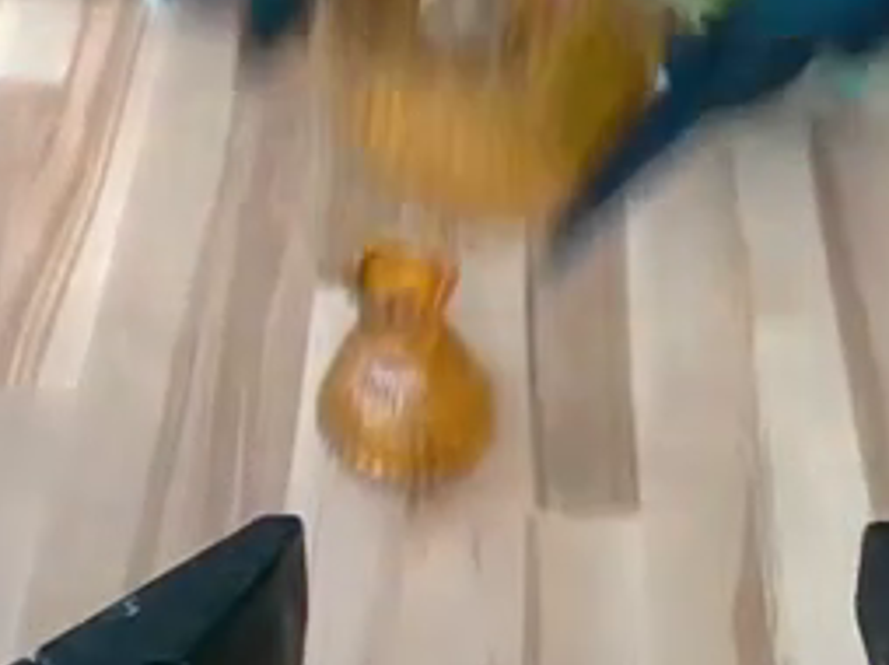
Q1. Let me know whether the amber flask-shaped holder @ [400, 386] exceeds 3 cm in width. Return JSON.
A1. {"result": true}

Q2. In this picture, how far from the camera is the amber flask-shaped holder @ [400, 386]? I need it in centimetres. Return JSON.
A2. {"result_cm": 41.5}

